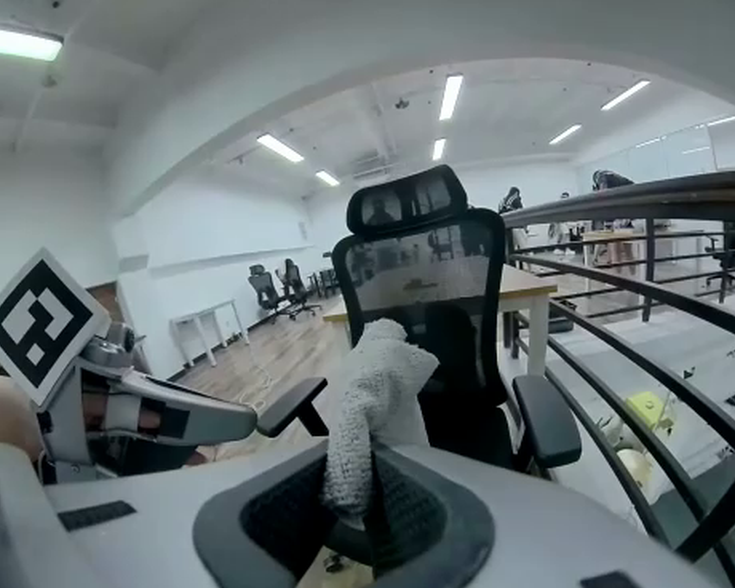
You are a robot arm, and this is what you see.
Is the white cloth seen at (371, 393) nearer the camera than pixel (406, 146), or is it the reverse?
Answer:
The white cloth seen at (371, 393)
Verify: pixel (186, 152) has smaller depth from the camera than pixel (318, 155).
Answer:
Yes
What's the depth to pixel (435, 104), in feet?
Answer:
12.1 ft
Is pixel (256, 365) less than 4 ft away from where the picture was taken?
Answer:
No
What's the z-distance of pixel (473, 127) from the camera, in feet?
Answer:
14.6 ft
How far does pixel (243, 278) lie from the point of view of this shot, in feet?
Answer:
13.7 ft
